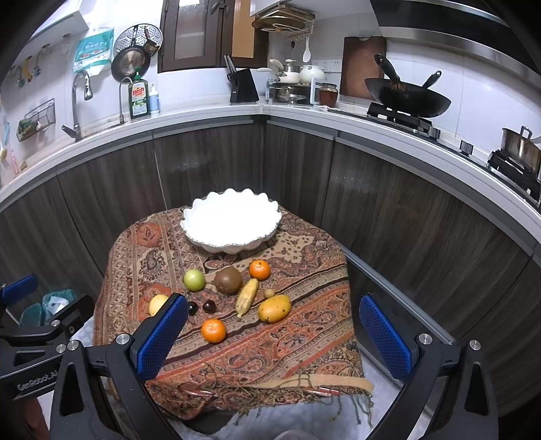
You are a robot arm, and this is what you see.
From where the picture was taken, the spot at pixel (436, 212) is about 14 inches away.
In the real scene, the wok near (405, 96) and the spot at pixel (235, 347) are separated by 30 inches, point to point.
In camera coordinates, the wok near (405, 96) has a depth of 17 inches.
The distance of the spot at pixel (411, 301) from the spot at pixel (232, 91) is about 54 inches.
